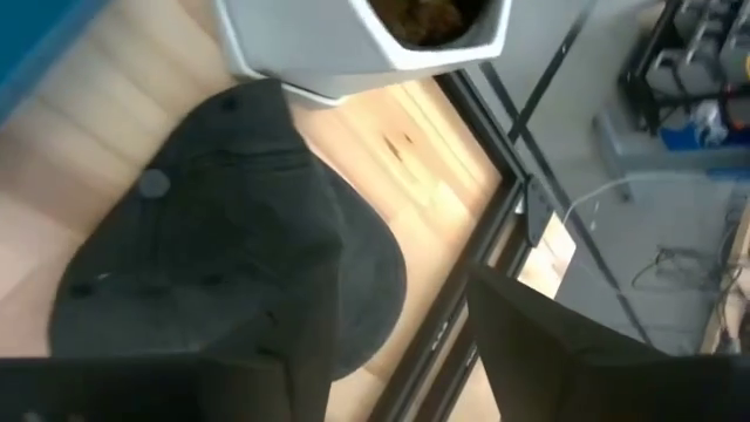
**Is the dark grey cap seen at (223, 270) past the 7 cm mark from the gripper's fingertips when measured in a straight line? (yes/no)**
yes

**The dark grey cap seen at (223, 270) is the goal; which way does the black frame rail seen at (489, 226) move relative to the camera: farther or closer?**
closer

**In the picture, would the dark grey cap seen at (223, 270) be moved right or left to get to the black frame rail seen at (489, 226)?**
right

